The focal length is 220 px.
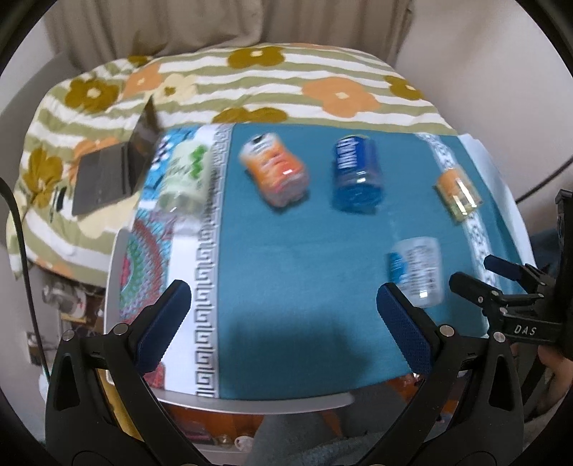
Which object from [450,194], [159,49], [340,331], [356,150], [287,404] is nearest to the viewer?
[287,404]

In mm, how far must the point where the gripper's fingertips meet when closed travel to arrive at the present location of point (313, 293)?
119

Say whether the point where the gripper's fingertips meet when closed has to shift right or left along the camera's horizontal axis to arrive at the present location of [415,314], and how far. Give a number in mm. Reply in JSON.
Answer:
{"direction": "right", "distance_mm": 56}

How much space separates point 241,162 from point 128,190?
0.419 m

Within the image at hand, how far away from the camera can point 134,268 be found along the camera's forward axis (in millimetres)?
222

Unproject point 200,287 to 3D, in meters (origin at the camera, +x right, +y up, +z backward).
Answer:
(-0.096, -0.077, -0.229)

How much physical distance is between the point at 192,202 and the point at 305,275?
150 mm

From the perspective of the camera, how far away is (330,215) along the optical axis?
279 millimetres

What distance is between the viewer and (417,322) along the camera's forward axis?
7.0 centimetres

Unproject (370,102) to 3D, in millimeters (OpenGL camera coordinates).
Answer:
(319, 437, -698)

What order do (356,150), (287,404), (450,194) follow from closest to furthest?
(287,404) → (356,150) → (450,194)

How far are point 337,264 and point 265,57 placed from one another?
0.943 m

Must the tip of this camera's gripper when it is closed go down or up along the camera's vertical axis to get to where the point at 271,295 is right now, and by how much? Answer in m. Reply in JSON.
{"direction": "down", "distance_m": 0.049}

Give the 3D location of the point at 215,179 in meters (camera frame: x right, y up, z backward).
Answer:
(-0.097, 0.056, -0.295)

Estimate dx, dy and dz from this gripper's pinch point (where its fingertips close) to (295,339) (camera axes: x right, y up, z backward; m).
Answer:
(0.011, -0.093, -0.080)

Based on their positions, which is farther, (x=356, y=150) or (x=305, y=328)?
(x=356, y=150)

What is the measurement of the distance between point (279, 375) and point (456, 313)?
10.02 inches

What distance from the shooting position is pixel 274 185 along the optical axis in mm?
238

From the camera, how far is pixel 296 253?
10.04 inches

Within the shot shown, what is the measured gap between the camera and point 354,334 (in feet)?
0.701

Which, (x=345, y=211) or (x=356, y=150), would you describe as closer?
(x=356, y=150)

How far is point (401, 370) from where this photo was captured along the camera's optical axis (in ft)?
0.622

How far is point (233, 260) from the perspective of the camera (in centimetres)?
24.7

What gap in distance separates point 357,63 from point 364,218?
3.228 ft

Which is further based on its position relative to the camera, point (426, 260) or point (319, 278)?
point (319, 278)

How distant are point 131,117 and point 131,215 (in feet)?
1.463

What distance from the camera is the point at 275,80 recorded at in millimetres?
719
